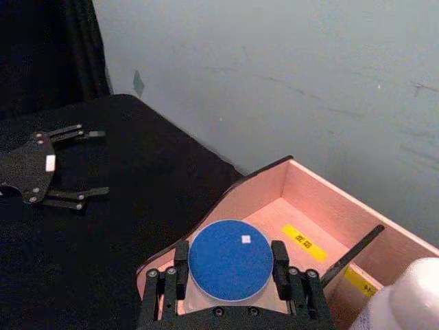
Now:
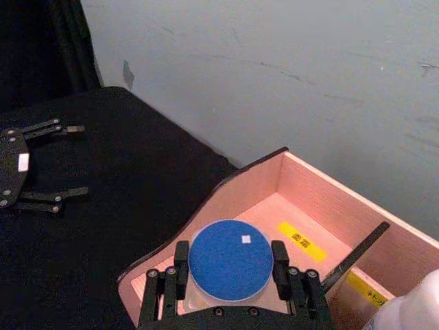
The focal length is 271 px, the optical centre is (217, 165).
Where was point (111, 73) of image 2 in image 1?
[121, 81]
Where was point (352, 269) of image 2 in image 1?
[350, 265]
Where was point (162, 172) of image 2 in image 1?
[171, 177]
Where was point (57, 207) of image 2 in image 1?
[80, 205]
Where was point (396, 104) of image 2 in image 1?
[392, 119]
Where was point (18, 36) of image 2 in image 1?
[36, 44]
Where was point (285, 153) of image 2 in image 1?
[290, 161]
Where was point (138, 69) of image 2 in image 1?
[148, 79]
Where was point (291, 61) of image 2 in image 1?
[297, 77]
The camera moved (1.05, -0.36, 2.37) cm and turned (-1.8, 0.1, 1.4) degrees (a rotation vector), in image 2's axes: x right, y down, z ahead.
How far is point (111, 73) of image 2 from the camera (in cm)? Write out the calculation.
Same point in image 1: (121, 81)
Lens distortion: small
With the camera's turn undone = (121, 81) rotated by (1.8, -0.1, -1.4) degrees = (117, 74)
Shift in x = 117 - 111 = 6 px, too small to triangulate
Depth ≈ 76.8 cm
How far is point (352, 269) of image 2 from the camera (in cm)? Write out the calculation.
Same point in image 1: (350, 265)
Lens distortion: small
With the camera's turn undone = (350, 265) rotated by (1.8, -0.1, -1.4) degrees = (350, 252)
Shift in y = 252 - 269 = -17 px
Pixels from centre = 252 - 165 = 87 px
Depth = (focal length × move down - pixels from centre × move ahead) / shift = (271 × (-0.36) - 87 × 2.37) / (-17) = (-97.56 - 206.19) / (-17) = -303.75 / (-17) = 17.9 cm
